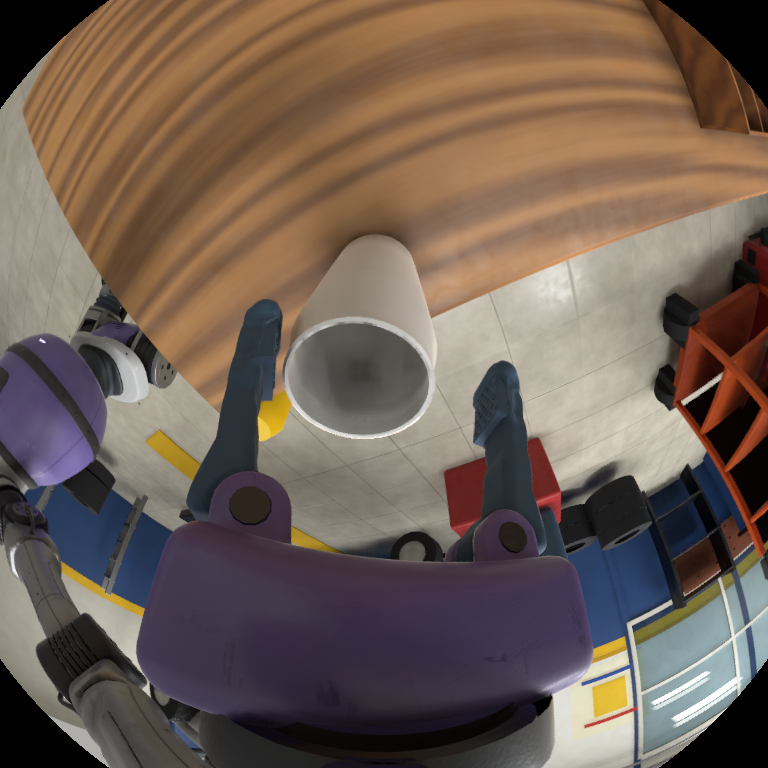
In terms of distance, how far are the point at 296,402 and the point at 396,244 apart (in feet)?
0.508

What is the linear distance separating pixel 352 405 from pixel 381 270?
74mm

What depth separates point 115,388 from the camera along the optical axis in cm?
58.2

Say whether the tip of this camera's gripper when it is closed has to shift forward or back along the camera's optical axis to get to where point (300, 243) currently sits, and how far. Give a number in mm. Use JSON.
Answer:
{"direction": "forward", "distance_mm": 93}

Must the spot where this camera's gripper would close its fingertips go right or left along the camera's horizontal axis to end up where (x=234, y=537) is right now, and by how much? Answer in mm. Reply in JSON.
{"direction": "left", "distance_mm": 25}

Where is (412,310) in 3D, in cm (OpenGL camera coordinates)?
(1.2, 3.0, -11.5)

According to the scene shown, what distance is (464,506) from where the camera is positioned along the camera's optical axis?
1.584 meters

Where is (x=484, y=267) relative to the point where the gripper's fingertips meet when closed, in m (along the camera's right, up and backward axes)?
(0.092, 0.093, -0.103)

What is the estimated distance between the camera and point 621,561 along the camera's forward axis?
2.330 m

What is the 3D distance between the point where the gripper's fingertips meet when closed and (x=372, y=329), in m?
0.098

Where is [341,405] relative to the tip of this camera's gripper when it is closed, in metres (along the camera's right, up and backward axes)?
(-0.024, -0.027, -0.017)

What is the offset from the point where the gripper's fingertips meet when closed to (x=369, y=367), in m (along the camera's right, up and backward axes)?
(-0.011, -0.004, -0.051)

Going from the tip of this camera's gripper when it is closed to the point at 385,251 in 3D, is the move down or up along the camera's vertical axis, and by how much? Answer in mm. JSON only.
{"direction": "up", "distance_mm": 71}

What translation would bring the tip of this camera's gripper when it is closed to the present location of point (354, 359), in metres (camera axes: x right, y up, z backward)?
(-0.021, 0.002, -0.056)

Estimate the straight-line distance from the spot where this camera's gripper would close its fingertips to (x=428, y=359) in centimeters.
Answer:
3.2

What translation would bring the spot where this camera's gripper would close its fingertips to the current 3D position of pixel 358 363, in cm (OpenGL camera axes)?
(-1.8, -0.1, -5.3)

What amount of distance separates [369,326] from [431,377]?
13.1cm

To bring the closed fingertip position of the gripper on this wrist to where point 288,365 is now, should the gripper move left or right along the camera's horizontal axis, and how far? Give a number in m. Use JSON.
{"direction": "left", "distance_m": 0.040}

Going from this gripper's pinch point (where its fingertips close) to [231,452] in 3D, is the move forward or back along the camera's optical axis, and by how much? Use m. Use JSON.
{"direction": "back", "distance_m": 0.073}

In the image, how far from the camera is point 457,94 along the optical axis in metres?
0.139
